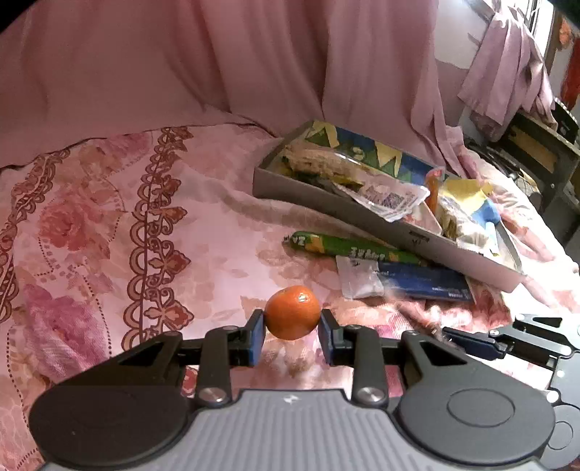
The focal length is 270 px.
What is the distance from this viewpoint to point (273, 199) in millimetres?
283

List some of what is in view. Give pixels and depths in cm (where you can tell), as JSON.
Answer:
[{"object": "bedspread", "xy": [109, 236], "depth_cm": 19.4}, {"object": "grey snack box", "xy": [361, 211]}, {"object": "pink curtain", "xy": [254, 65], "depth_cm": 40.4}, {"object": "blue packet", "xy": [410, 281], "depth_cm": 24.1}, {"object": "small orange mandarin", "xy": [292, 312], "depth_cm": 13.7}, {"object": "green sausage stick", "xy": [348, 248], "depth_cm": 24.7}]

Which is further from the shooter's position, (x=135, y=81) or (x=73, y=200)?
(x=135, y=81)

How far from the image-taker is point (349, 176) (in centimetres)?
28.1

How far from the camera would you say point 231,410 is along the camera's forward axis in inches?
2.14

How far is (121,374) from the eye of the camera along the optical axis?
6.0cm

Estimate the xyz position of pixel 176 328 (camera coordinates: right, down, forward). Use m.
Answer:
(-0.077, 0.051, 0.164)

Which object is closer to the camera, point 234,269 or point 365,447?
point 365,447

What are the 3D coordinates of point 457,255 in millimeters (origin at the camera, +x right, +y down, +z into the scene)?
(180, 4, 252)

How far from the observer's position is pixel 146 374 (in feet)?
0.21

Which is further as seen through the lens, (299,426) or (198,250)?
(198,250)

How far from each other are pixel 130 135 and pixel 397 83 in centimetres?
55.9

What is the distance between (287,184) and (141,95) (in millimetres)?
340

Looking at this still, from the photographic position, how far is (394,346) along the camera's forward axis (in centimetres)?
9.4

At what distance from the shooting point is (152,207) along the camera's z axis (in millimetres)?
232

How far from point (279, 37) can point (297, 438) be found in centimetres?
56.5

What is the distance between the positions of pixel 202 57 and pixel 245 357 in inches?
19.57

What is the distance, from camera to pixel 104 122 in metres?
0.30
